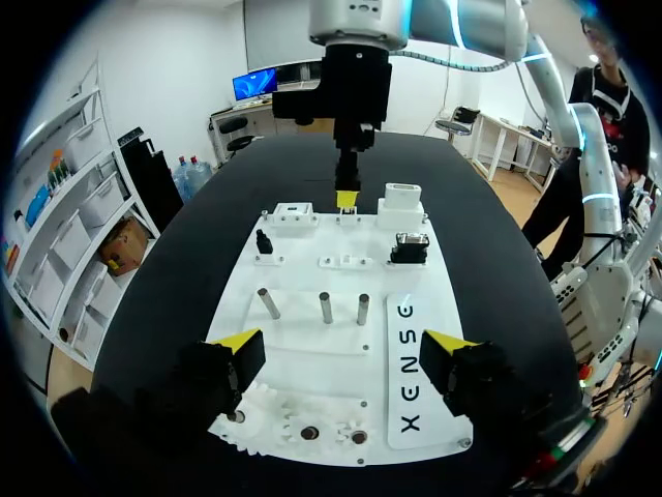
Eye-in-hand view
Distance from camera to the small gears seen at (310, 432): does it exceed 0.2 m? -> no
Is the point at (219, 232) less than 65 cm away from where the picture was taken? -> yes
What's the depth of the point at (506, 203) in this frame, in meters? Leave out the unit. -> 1.649
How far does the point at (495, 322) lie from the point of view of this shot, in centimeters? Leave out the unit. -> 18.4
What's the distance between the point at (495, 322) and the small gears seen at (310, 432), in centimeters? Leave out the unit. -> 20.8
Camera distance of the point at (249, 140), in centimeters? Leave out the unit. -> 171.5
